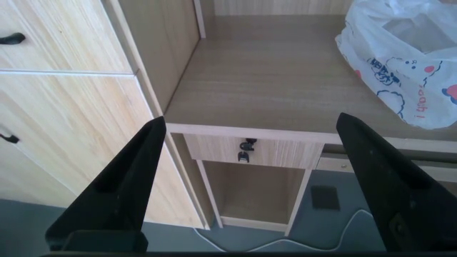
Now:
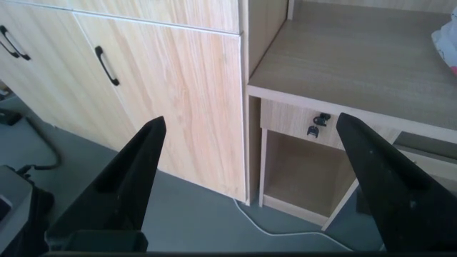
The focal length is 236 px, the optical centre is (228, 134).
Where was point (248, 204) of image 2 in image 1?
[207, 228]
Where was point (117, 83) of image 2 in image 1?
[16, 139]
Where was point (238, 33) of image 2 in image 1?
[132, 73]
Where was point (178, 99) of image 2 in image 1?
[95, 146]
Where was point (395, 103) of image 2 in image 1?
[314, 116]
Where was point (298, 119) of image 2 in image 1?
[226, 147]
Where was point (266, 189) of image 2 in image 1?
[222, 210]
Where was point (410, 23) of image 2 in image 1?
[317, 27]
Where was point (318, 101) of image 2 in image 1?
[238, 128]
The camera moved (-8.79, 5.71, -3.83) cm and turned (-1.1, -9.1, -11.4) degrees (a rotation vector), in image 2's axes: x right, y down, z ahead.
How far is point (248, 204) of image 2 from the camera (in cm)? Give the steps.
Match in image 1: (207, 228)
Lens distortion: small
Without the rotation = (207, 228) rotated by (1.1, 9.1, 11.4) degrees = (227, 220)
Disparity in x = 227 − 248 = -21 px
Pixels from centre = 227 − 228 = -1 px
Depth = (focal length × move right − pixels from centre × move ahead) / disparity = (236 × (-8.79) − (-1) × (-3.83)) / (-21) = (-2074.44 − 3.83) / (-21) = -2078.27 / (-21) = 99.0 cm
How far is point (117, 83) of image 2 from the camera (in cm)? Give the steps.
Match in image 1: (16, 139)
Lens distortion: small
Without the rotation = (16, 139) rotated by (1.1, 9.1, 11.4) degrees = (78, 100)
Disparity in x = 78 − 117 = -39 px
Pixels from centre = 78 − 228 = -150 px
Depth = (focal length × move right − pixels from centre × move ahead) / disparity = (236 × (-8.79) − (-150) × (-3.83)) / (-39) = (-2074.44 − 574.5) / (-39) = -2648.94 / (-39) = 67.9 cm
